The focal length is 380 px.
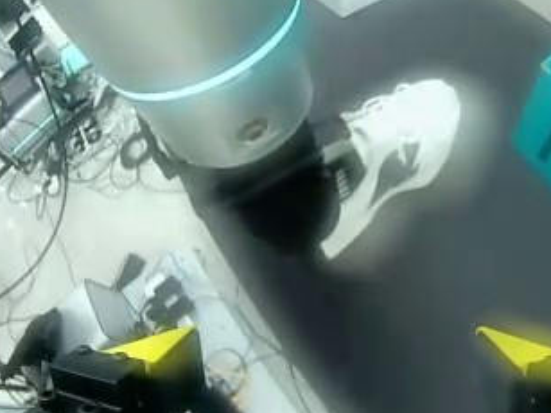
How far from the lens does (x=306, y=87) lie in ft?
0.602

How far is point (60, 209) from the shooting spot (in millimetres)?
1685

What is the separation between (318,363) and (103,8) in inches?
16.10

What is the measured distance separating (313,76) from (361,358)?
1.396 feet

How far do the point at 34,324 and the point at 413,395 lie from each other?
0.989 meters

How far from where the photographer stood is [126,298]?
4.071ft

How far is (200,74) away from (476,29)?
2.021ft

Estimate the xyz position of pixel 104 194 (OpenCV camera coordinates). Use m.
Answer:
(-0.791, -0.049, 1.627)

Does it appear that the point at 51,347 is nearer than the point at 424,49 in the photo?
No

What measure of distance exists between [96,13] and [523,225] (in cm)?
48.2

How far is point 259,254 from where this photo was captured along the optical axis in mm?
484

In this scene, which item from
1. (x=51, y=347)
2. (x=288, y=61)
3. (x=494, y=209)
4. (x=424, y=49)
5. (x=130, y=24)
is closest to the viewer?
(x=130, y=24)

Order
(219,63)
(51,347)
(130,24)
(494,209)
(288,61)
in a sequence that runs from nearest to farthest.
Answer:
1. (130,24)
2. (219,63)
3. (288,61)
4. (494,209)
5. (51,347)

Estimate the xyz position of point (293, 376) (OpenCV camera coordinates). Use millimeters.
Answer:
(38, 492, 1028)

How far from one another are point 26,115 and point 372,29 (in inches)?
72.69

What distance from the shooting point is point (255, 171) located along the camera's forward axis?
0.821ft

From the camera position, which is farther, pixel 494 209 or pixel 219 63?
pixel 494 209

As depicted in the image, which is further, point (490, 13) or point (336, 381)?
point (490, 13)

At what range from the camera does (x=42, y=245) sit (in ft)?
5.366

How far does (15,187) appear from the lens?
6.119 feet

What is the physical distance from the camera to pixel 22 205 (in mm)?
1793

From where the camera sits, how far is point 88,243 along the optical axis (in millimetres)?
1542

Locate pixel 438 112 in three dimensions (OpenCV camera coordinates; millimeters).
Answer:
(198, -117, 426)
